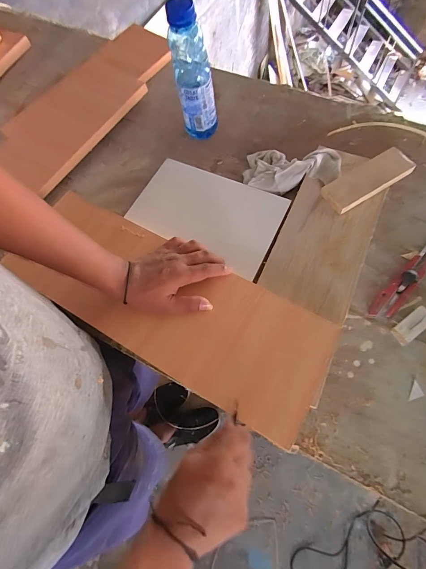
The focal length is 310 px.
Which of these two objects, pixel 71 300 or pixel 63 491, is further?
pixel 71 300

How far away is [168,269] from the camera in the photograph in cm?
41.0

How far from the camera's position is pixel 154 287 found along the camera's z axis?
0.412 meters

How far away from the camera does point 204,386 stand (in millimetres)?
387

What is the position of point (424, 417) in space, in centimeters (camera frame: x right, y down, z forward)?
(26.6, 16.7, 38.7)

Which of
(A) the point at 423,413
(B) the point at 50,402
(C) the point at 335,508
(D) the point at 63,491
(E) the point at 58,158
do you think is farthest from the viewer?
(C) the point at 335,508

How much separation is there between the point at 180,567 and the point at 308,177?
529mm

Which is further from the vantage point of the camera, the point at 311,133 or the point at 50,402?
the point at 311,133

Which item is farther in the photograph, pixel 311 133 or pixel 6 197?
pixel 311 133

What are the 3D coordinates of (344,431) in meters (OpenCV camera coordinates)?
(0.165, 0.183, 0.390)

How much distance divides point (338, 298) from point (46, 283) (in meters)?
0.404

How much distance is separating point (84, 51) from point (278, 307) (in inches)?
30.67

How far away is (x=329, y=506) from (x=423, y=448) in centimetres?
84.8

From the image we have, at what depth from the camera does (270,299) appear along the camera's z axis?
43.0cm

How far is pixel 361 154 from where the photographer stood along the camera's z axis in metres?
0.555

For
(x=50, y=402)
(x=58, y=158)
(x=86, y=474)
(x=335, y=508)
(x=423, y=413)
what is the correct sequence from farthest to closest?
(x=335, y=508)
(x=58, y=158)
(x=423, y=413)
(x=86, y=474)
(x=50, y=402)

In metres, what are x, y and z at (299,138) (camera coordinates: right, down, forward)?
(0.163, -0.276, 0.581)

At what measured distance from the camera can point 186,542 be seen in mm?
296

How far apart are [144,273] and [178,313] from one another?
2.73 inches

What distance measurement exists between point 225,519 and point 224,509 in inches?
0.46

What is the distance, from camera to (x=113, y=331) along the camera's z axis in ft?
1.402

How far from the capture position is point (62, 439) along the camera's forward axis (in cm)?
29.1

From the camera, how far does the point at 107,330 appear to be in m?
0.428
